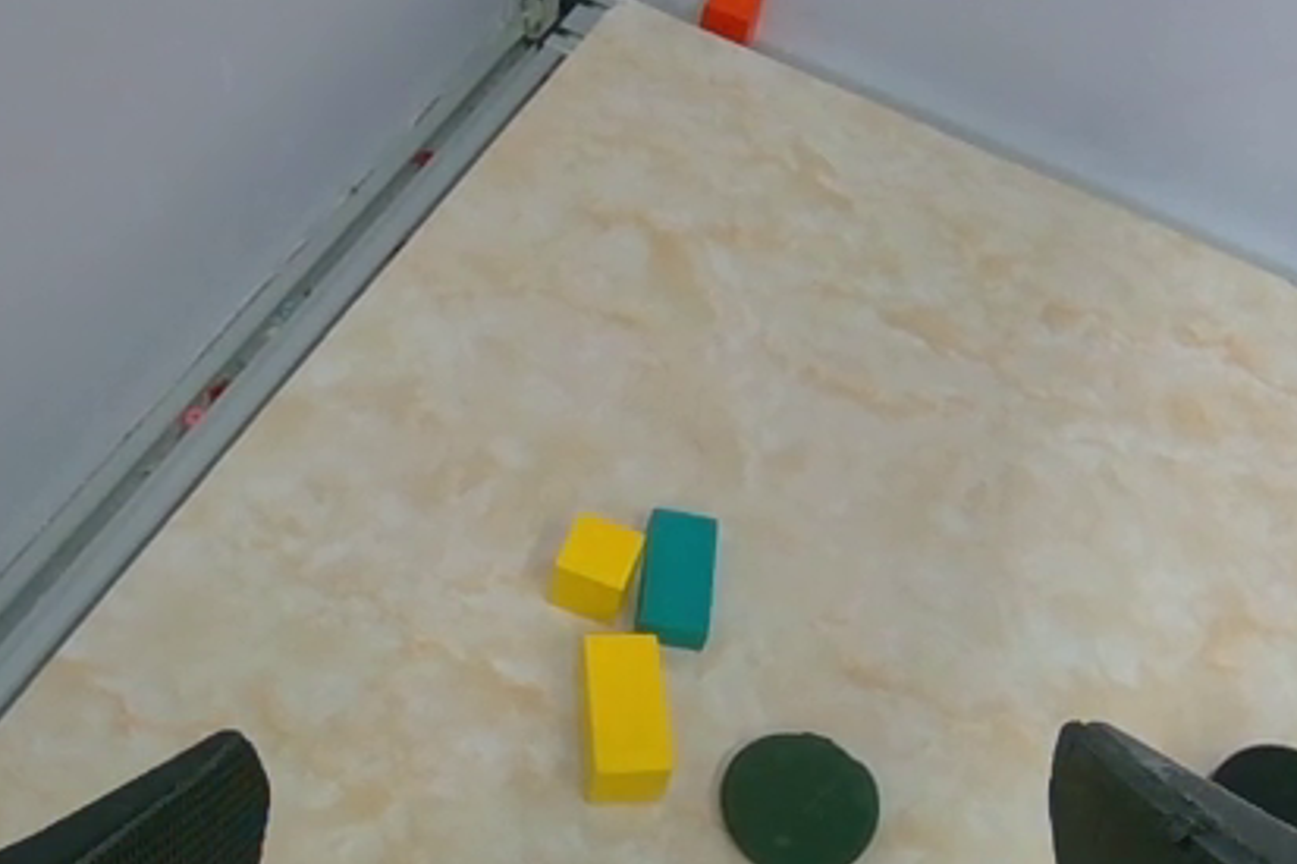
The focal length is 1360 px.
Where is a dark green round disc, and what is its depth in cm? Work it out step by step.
Position in the image: (796, 787)
Endpoints: (742, 749), (853, 860)
Span in the image = sqrt((853 - 742)^2 + (860 - 749)^2) = 157 px
Actual span: about 5.1 cm
Depth = focal length * actual span / span in the image = 1360 * 5.1 / 157 = 44.2 cm
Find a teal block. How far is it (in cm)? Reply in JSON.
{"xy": [676, 595], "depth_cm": 47.8}
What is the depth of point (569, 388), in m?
0.538
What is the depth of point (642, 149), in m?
0.621
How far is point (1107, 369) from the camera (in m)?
0.593
